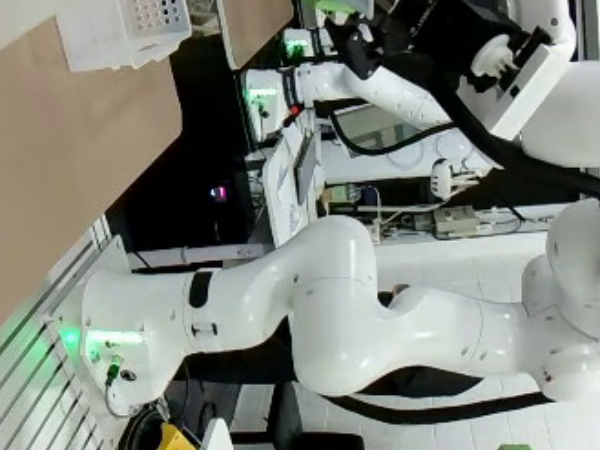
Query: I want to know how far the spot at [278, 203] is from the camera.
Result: 79.6 in
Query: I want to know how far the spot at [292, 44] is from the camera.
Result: 96.6 in
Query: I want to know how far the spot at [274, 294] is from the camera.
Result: 32.4 in
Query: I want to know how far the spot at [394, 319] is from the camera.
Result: 30.1 in
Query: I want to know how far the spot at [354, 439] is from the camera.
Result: 115.0 in
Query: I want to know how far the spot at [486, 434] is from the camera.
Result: 120.6 in
